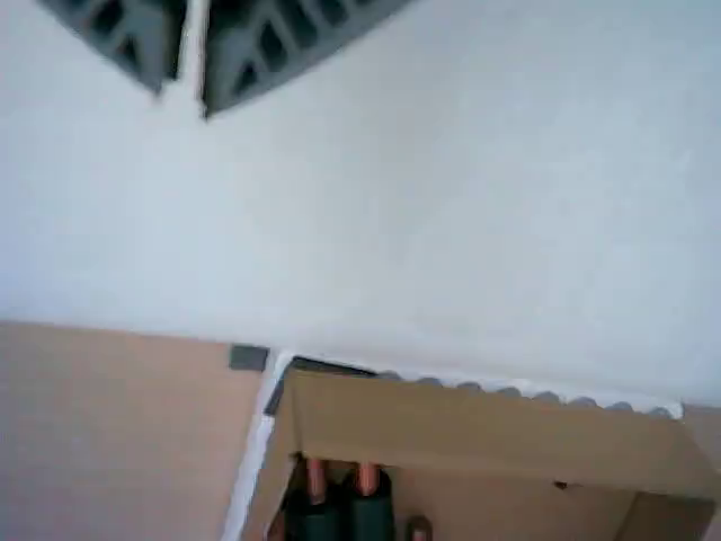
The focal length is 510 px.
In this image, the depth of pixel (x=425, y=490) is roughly 0.274 metres.
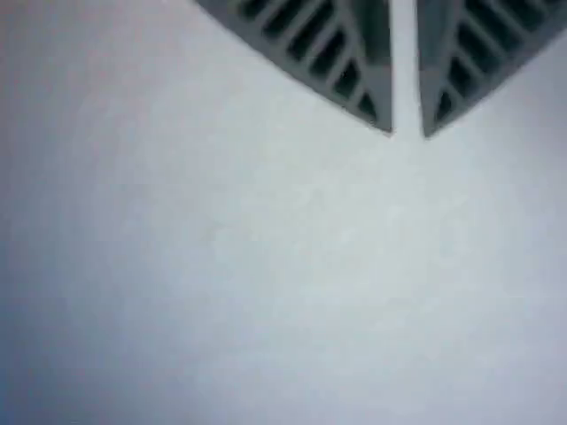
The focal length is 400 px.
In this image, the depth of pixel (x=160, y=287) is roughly 0.182 metres.
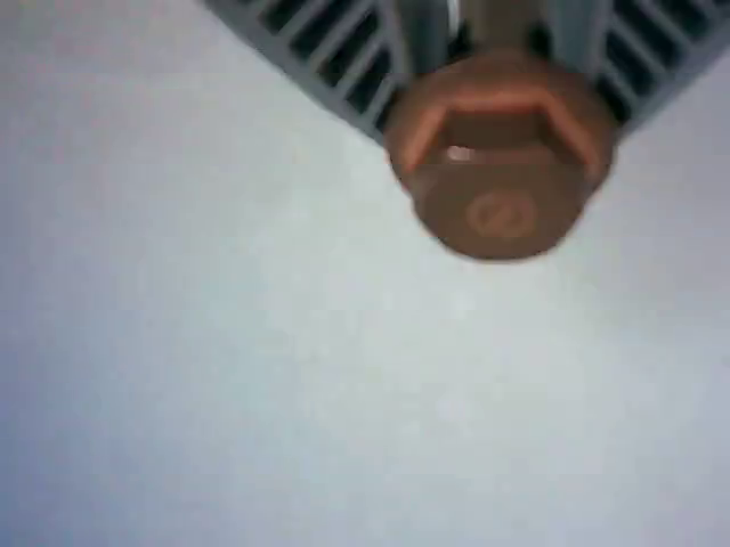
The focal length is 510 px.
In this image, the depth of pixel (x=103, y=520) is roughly 0.193 metres.
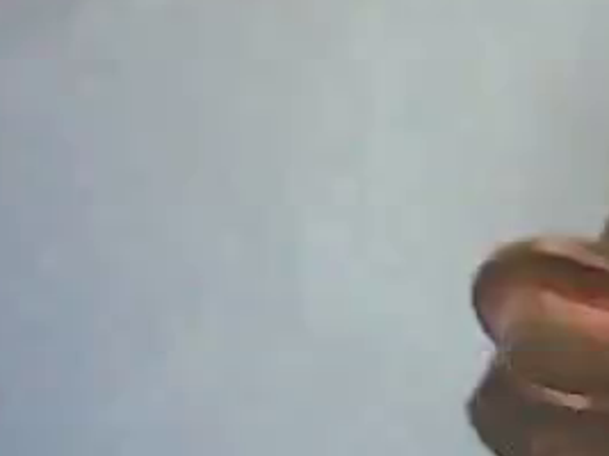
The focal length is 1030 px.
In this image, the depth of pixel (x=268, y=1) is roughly 0.168 metres.
